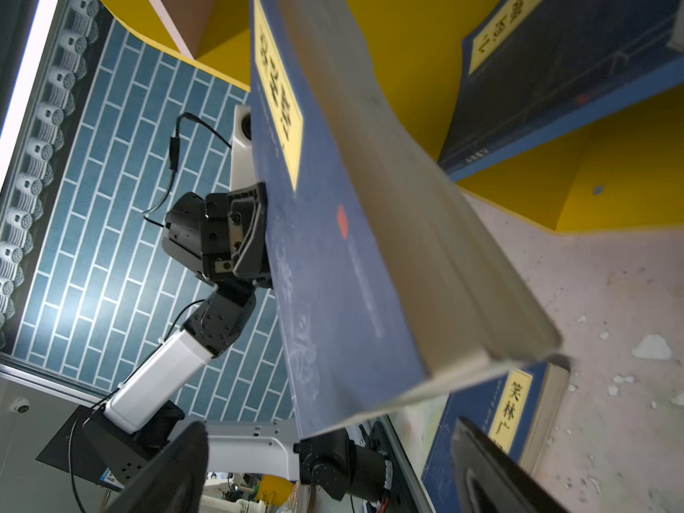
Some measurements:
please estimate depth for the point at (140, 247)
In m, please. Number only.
0.657
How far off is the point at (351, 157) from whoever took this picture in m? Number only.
0.063
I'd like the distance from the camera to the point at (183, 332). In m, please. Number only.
0.307
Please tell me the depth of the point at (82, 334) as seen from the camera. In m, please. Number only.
0.652
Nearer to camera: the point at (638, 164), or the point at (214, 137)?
point at (638, 164)
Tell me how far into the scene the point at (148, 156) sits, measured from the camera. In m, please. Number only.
0.649
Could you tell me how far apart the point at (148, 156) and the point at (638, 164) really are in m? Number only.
0.809
